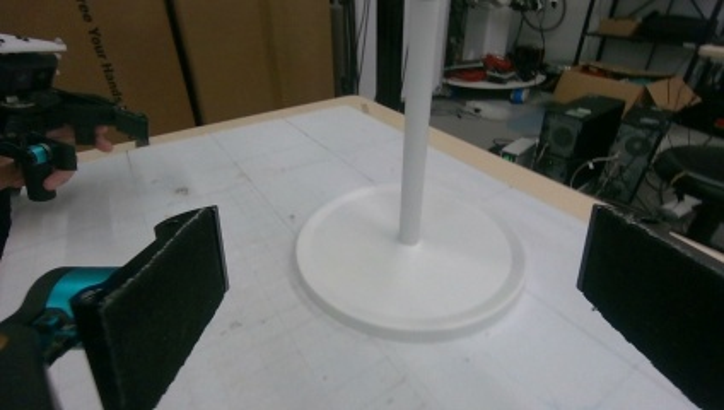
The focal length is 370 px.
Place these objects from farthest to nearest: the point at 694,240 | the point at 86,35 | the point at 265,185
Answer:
the point at 86,35 → the point at 694,240 → the point at 265,185

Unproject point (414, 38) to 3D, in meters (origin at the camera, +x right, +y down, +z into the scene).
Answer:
(0.035, -0.110, 0.245)

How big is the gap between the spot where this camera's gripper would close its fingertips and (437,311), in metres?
0.18

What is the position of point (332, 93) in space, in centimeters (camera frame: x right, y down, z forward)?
(-17.8, -67.2, 224.3)

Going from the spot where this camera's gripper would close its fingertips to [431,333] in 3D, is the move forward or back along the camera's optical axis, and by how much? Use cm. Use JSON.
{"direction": "forward", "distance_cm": 14.7}

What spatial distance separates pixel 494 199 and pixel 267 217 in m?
0.26

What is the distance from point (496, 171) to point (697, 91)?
2734 mm

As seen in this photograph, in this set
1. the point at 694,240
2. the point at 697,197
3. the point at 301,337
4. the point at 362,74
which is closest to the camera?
the point at 301,337

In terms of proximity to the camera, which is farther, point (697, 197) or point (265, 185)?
point (697, 197)

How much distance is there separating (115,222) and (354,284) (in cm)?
28.5

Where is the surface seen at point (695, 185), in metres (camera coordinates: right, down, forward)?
(0.792, -0.045, 0.873)

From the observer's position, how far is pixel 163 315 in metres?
0.07

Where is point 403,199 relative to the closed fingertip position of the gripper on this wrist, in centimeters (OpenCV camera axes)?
(2.7, -1.1, 20.7)

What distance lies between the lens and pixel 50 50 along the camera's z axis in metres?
0.36

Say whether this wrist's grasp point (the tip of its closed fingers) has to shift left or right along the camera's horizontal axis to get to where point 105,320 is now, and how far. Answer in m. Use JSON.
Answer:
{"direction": "left", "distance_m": 0.046}

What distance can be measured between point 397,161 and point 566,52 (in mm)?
3302

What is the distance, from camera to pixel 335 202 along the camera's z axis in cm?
40.5

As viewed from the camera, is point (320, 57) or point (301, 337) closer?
point (301, 337)

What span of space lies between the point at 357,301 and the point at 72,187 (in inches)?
16.74

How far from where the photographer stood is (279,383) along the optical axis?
0.24m

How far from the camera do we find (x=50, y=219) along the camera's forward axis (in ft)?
1.35

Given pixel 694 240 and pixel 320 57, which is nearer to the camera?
pixel 694 240

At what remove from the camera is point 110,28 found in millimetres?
1579

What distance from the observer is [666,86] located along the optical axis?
2.13m

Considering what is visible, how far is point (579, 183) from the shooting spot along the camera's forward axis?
1.64 metres

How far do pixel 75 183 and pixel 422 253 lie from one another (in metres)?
0.46

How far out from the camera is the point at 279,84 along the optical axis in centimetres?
202.5
